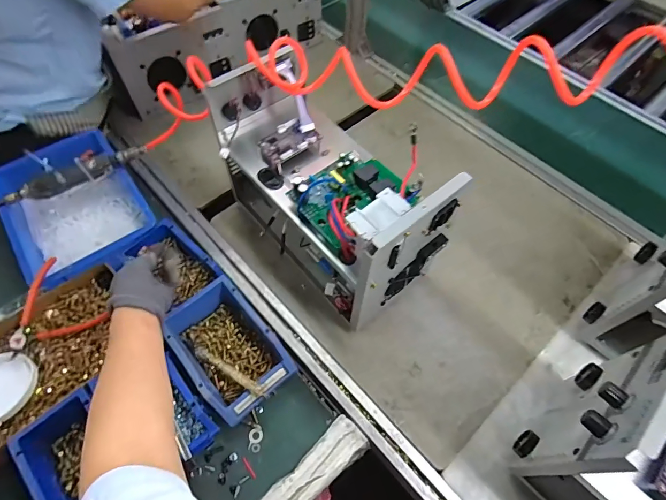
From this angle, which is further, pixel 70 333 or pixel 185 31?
pixel 185 31

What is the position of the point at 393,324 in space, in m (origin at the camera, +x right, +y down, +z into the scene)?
(0.106, 0.128, 0.679)

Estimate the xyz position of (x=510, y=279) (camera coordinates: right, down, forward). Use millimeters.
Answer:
(331, 55, 731)

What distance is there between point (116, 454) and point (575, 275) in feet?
2.532

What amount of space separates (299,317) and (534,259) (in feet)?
1.566

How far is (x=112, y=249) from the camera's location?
63.5 centimetres

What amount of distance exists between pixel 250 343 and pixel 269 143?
317 mm

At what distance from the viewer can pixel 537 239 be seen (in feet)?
2.616

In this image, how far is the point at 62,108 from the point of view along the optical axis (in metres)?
0.781

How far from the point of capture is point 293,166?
0.625 metres

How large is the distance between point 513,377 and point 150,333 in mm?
551

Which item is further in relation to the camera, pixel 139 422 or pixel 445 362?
pixel 445 362

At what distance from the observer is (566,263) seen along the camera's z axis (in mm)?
759

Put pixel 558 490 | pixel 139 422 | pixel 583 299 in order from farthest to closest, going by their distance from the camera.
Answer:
1. pixel 583 299
2. pixel 558 490
3. pixel 139 422

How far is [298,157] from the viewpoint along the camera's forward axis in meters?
0.633

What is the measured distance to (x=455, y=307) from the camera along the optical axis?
0.684m

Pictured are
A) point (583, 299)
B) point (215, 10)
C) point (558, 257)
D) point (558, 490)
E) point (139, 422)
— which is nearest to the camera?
point (139, 422)

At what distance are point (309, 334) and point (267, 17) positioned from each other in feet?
2.546

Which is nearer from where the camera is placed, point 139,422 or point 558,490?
point 139,422

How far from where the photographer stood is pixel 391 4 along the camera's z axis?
1.223 m

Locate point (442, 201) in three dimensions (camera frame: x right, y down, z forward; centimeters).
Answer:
(13.3, -5.9, 47.6)

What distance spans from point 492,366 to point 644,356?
226 millimetres

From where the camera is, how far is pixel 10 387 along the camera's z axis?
1.791 ft
